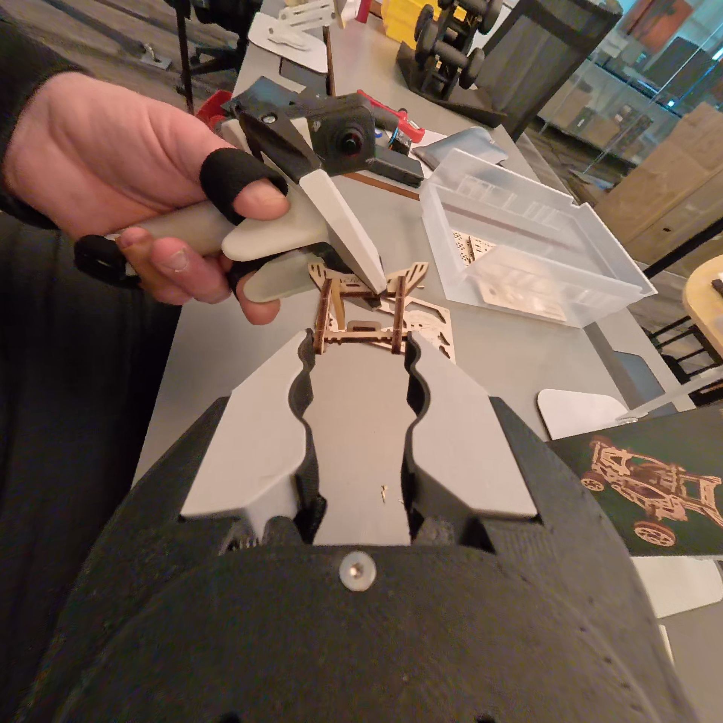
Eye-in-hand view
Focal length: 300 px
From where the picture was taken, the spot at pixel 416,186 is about 54.7 cm away.
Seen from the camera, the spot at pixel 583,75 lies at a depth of 370.0 cm.
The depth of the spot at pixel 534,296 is 41.8 cm.
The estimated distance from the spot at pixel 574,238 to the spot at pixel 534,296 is 21.8 cm.
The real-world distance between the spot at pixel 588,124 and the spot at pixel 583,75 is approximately 59.7 cm.
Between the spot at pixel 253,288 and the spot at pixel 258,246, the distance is 3.1 cm.
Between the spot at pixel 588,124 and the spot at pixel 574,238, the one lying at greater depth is the spot at pixel 588,124.
